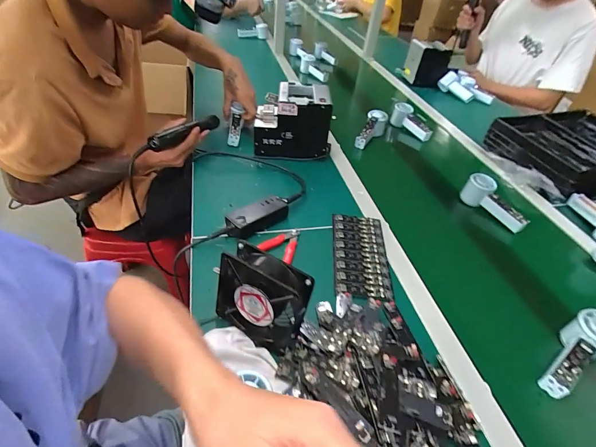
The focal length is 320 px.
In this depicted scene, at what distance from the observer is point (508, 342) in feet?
2.511

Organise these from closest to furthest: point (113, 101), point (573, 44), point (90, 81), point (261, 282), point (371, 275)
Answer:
point (261, 282) → point (371, 275) → point (90, 81) → point (113, 101) → point (573, 44)

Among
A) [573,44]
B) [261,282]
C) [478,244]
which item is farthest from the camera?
[573,44]

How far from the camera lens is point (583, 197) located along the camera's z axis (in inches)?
30.47

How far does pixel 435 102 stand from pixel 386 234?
3.405 ft

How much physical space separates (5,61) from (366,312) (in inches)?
27.29

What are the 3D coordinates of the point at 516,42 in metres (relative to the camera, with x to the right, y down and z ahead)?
(0.934, -0.772, 1.368)

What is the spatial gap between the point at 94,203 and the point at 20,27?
1.383ft

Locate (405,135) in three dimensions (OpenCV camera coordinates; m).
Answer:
(0.354, -0.290, 1.054)

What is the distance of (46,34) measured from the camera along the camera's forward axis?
0.551 meters

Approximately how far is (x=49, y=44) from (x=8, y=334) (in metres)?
0.570

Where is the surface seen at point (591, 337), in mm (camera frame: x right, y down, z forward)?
(425, 164, 463)

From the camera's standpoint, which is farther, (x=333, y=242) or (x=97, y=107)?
(x=97, y=107)

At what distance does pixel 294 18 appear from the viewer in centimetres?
239.9

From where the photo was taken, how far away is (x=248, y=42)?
1937mm

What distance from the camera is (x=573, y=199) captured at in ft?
2.574

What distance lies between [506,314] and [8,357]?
2.959ft

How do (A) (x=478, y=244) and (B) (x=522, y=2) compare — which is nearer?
(A) (x=478, y=244)

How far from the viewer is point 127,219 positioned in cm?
85.7

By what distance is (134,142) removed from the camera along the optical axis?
2.789ft

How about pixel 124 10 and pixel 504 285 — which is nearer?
pixel 124 10

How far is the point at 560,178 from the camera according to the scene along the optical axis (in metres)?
0.798

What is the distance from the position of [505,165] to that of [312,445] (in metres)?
0.958
